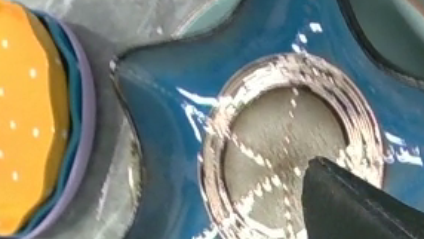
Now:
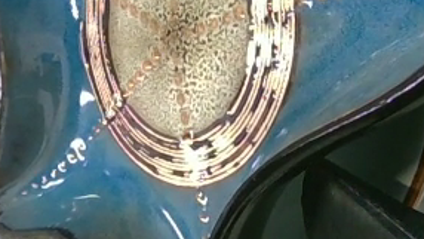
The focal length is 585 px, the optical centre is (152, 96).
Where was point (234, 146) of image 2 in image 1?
out of view
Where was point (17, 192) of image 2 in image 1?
out of view
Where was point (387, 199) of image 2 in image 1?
on the gripper
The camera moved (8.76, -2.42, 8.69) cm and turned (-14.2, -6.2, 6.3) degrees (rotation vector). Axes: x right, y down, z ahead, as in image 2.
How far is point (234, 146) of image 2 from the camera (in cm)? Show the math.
Match in image 1: out of view, so can't triangulate
Estimated depth ~ 17.0 cm
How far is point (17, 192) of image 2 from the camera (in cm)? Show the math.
Match in image 1: out of view, so can't triangulate
Estimated depth ~ 24.0 cm
